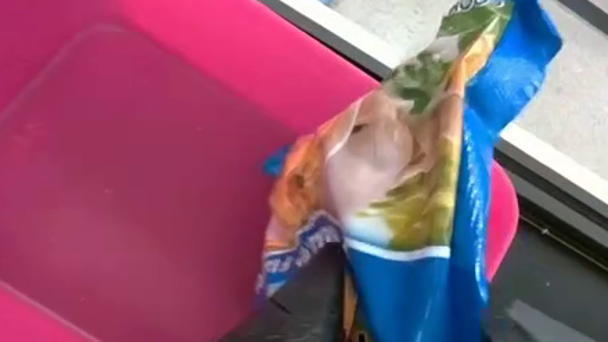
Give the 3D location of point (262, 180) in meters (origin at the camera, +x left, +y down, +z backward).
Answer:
(0.017, 0.004, -0.190)

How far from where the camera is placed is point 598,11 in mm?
1316

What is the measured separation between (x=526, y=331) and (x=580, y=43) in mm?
1511

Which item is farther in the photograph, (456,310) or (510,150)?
(510,150)

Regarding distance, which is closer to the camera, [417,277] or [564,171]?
[417,277]

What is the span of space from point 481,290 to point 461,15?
0.05 m

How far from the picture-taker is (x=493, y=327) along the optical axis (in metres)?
0.06

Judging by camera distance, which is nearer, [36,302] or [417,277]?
[417,277]

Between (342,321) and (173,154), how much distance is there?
0.403 feet

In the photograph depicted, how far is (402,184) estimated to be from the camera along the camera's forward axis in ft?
0.27

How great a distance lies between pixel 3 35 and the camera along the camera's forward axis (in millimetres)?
166

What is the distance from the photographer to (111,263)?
176 millimetres

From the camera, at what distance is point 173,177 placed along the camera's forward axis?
187 mm

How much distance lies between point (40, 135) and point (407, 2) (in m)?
1.20

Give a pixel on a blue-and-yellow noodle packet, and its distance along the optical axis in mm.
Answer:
(424, 220), 76 mm

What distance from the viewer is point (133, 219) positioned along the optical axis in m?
0.18

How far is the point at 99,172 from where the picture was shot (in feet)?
0.60

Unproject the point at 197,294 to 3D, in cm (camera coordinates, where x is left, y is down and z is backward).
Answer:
(4.1, 4.8, -17.7)
